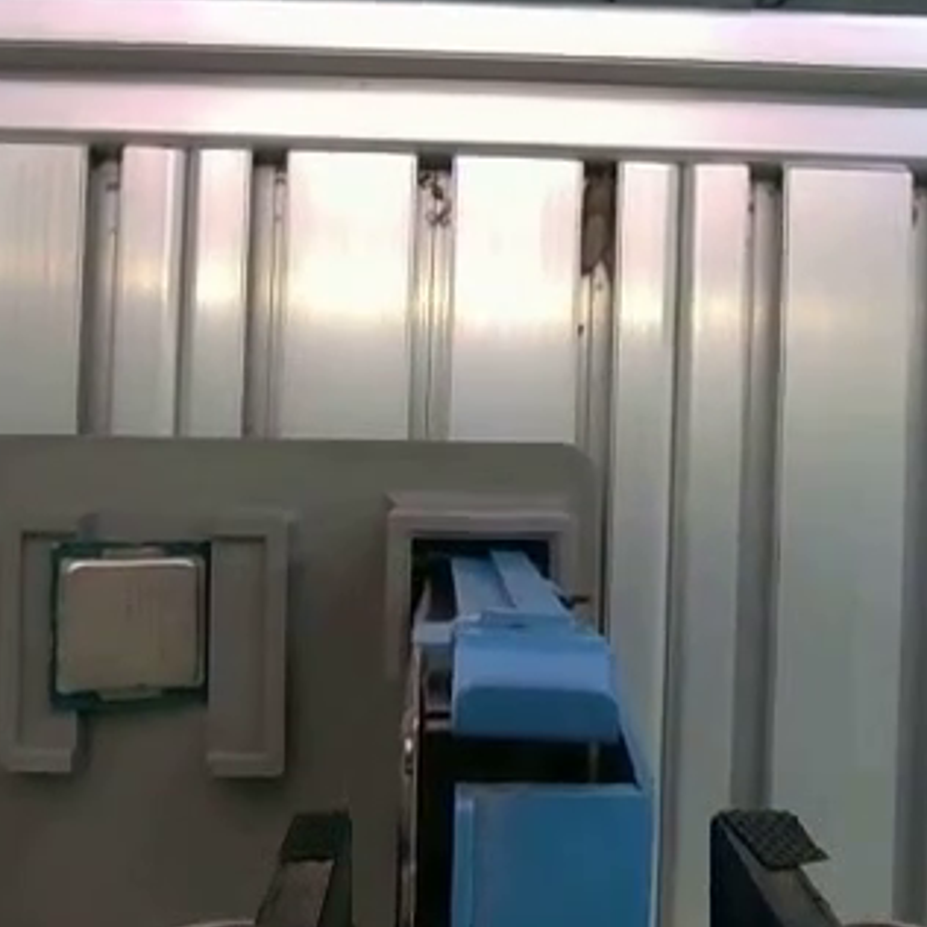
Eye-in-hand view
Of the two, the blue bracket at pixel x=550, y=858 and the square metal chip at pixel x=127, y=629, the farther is the square metal chip.
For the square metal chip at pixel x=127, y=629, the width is 3.2 cm.
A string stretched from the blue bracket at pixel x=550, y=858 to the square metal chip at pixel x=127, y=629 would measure 16.4 cm.
